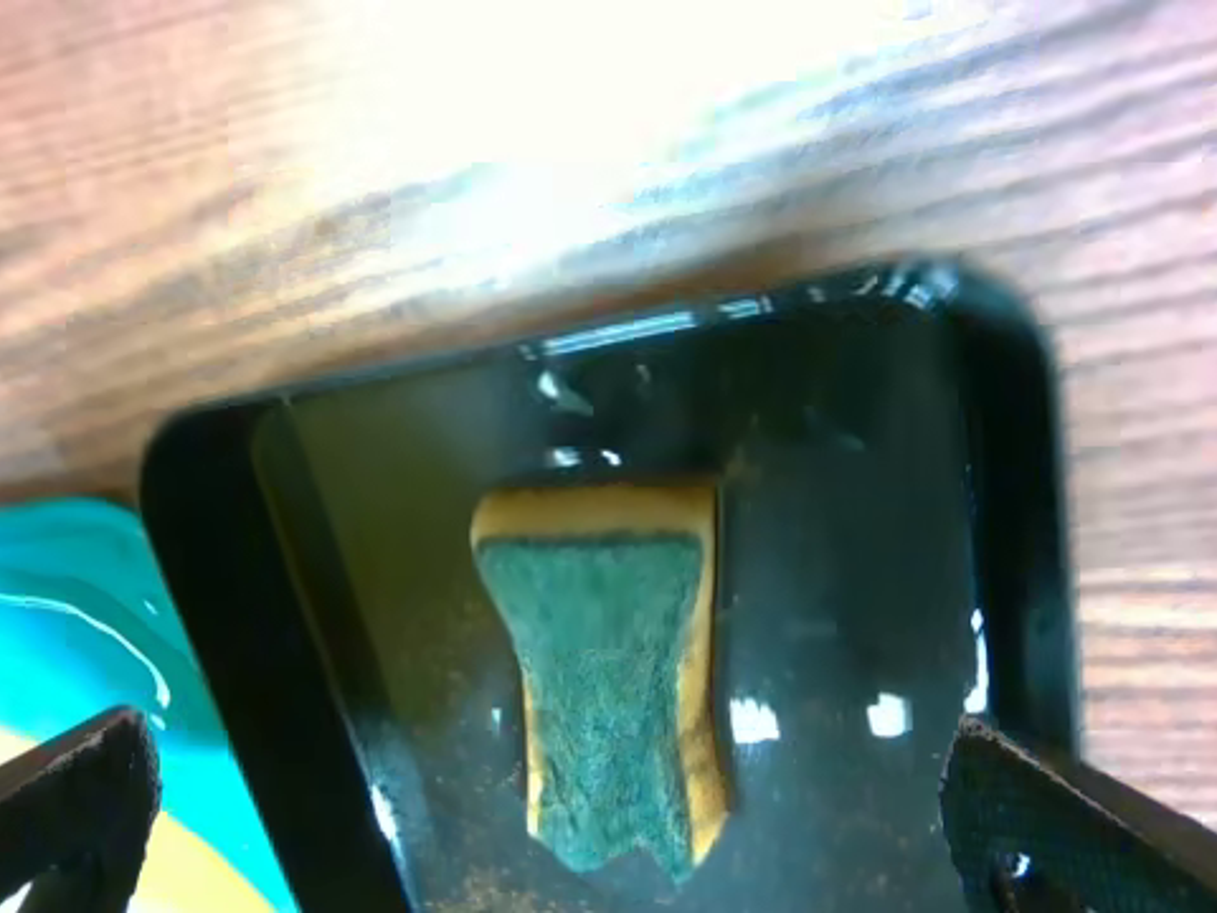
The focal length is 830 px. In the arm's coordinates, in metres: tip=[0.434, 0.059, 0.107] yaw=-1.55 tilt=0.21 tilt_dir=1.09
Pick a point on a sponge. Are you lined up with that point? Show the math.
Sponge: at (604, 673)
Spot straight below the gripper: (631, 455)
Gap right in the picture ≈ -0.002 m
Gap up in the picture ≈ -0.044 m
Picture right, in the arm's axes = (cos(yaw), sin(yaw)) = (cos(-1.55), sin(-1.55)) = (0.021, -1.000)
Picture up, in the arm's axes = (-sin(yaw), cos(yaw)) = (1.000, 0.021)
Move = gap right · picture right + gap up · picture up = -0.002 · (0.021, -1.000) + (-0.044) · (1.000, 0.021) = (-0.044, 0.001) m
New position = tip + move = (0.434, 0.059) + (-0.044, 0.001) = (0.390, 0.060) m
Distance to move = √((-0.044)² + 0.001²) = 0.044 m
Lined up (within 0.02 m)? 0.044 ≥ 0.02, so no
